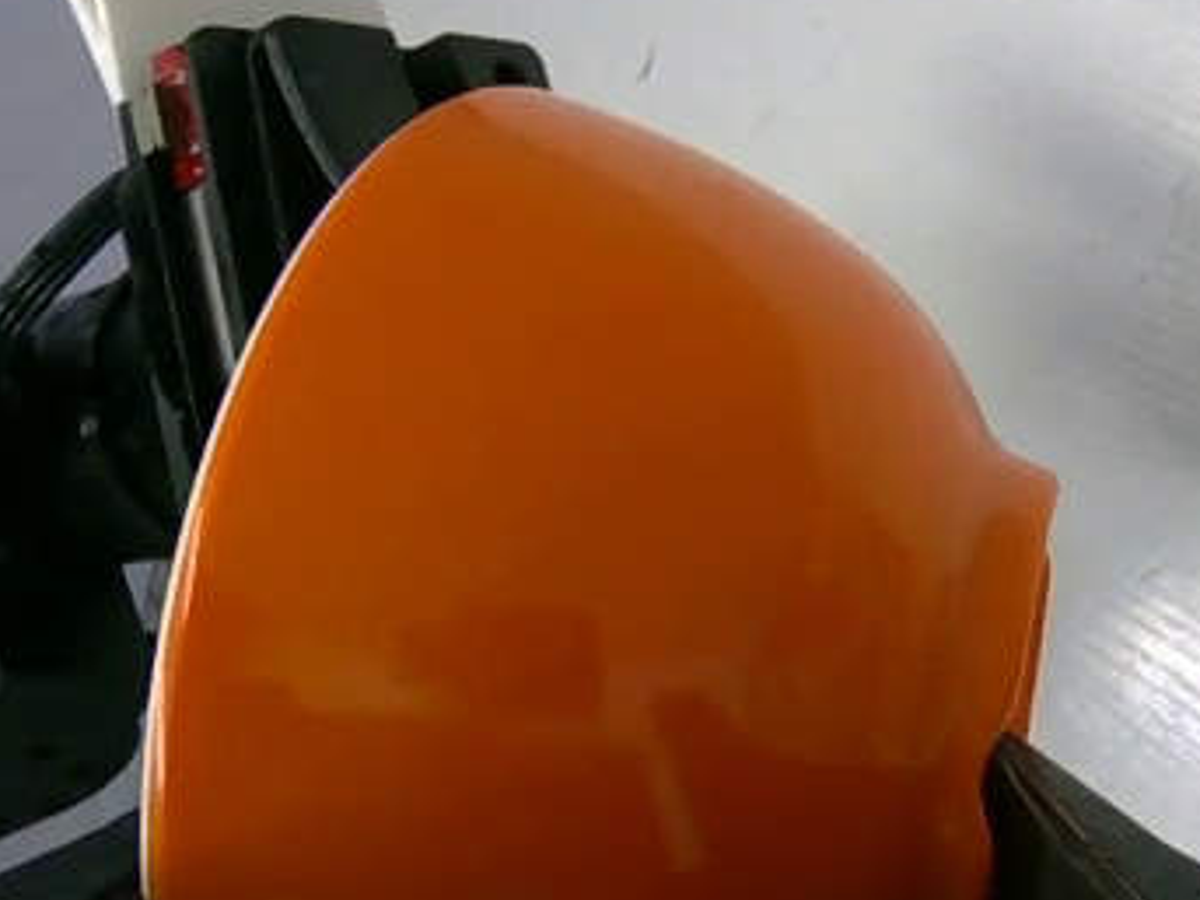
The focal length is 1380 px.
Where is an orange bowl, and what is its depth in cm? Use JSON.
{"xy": [600, 642], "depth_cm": 9.8}
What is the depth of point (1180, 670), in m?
0.33
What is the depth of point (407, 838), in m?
0.09
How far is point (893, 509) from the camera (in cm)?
11.1
